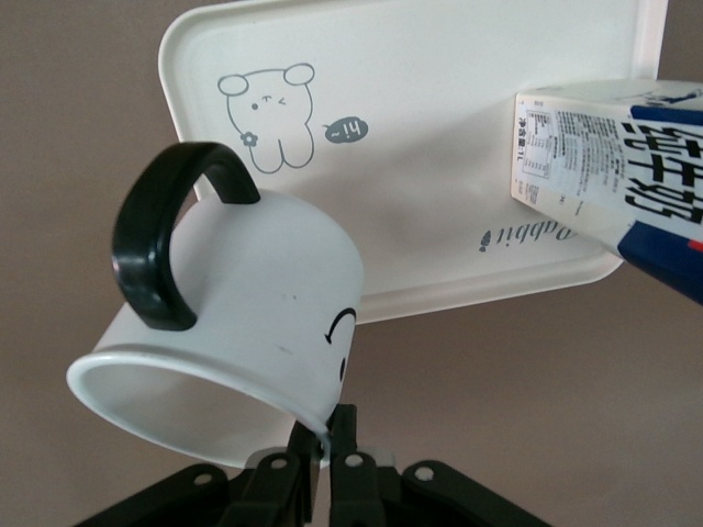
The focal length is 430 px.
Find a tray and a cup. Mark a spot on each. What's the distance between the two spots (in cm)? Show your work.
Tray: pixel (363, 109), depth: about 27.0 cm
Cup: pixel (225, 346), depth: about 11.6 cm
Gap in the image plane: about 12.9 cm
Depth gap = 27.0 - 11.6 = 15.4 cm
Straight-line distance = sqrt(gap in the image plane^2 + depth gap^2) = sqrt(12.9^2 + 15.4^2) = 20.1 cm
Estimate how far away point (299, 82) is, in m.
0.26
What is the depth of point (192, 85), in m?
0.26
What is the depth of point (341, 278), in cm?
15.9
